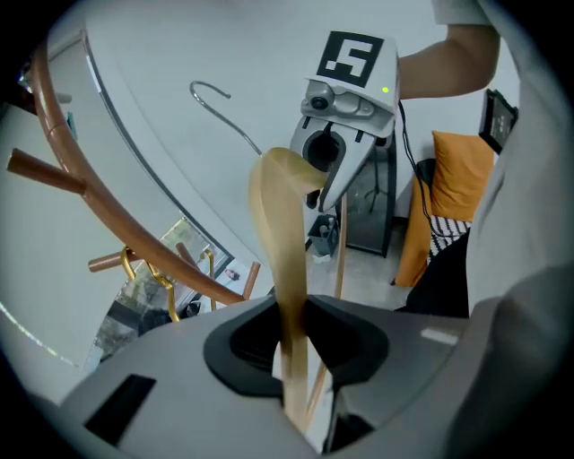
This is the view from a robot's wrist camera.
camera distance: the spot at x=239, y=268 less than the spot at x=311, y=135? -> No.
Work out whether the spot at x=352, y=194 or the spot at x=269, y=276 is the more distant one. -> The spot at x=269, y=276.
Which of these is closer to the viewer: the spot at x=221, y=130 or the spot at x=355, y=255? -> The spot at x=221, y=130.
How far into the scene is the spot at x=370, y=158, counting from the camera? -> 0.551 metres.
